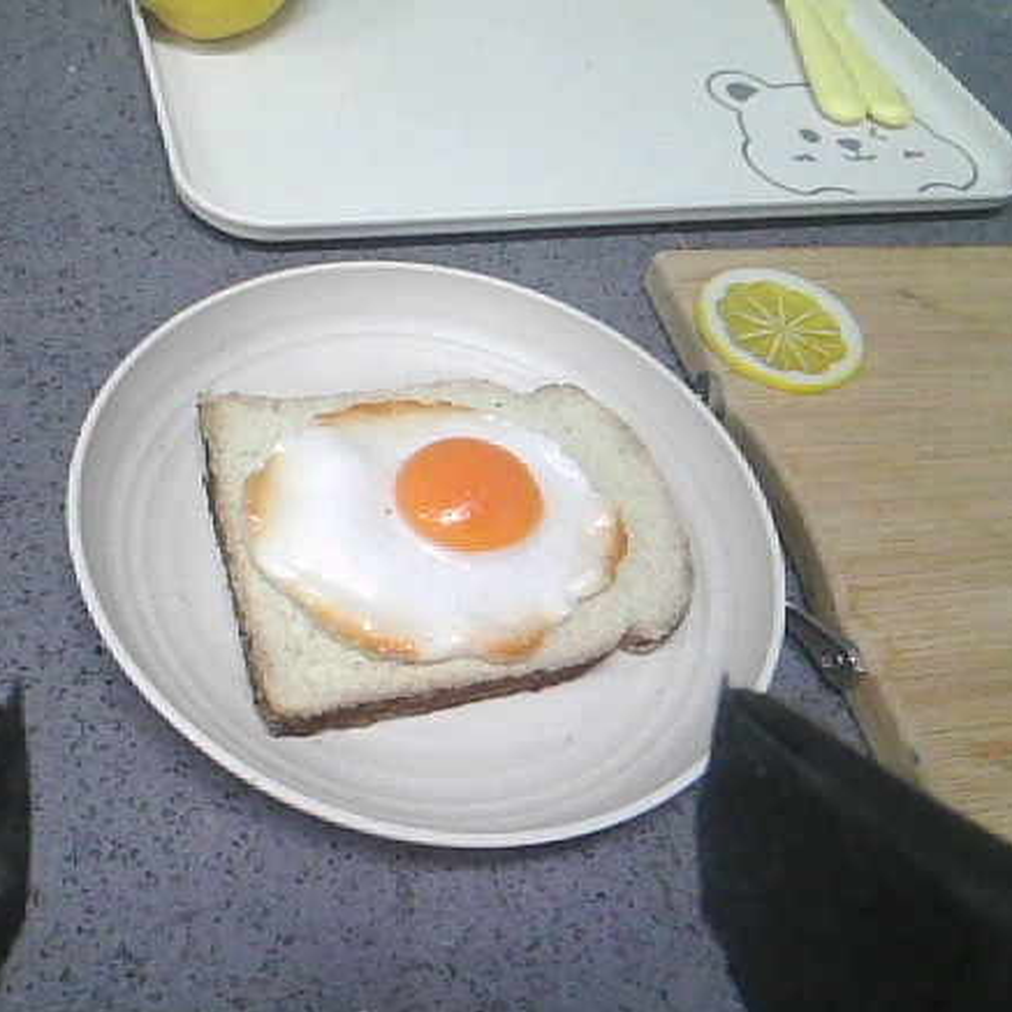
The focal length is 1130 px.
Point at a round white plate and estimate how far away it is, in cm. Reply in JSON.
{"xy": [573, 758], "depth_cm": 29.5}
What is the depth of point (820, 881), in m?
0.085
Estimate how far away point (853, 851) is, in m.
0.082
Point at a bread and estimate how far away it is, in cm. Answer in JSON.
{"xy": [316, 682], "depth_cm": 28.3}
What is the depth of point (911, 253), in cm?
44.4
